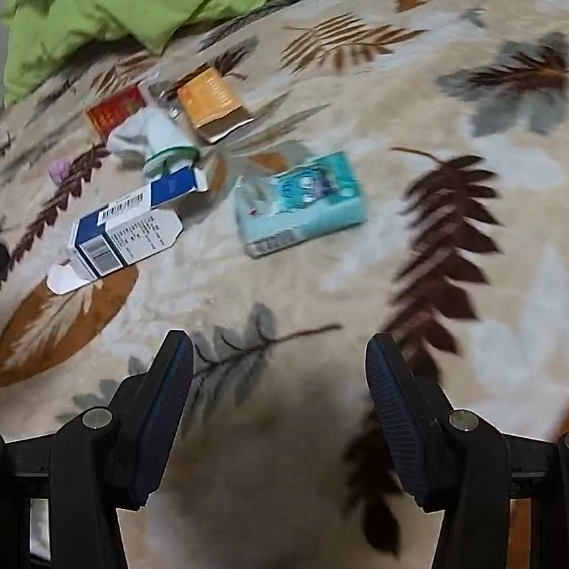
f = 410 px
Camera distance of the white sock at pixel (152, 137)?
Somewhere near 32.3 cm.
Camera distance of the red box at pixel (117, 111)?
I'd estimate 39.2 cm.
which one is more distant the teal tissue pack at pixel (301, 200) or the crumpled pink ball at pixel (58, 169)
I'd go with the crumpled pink ball.
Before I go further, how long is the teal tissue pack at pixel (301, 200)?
Approximately 7.9 cm.
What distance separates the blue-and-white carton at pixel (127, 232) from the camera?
27.6 cm.
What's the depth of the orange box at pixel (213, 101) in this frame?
It's roughly 35.6 cm from the lens.
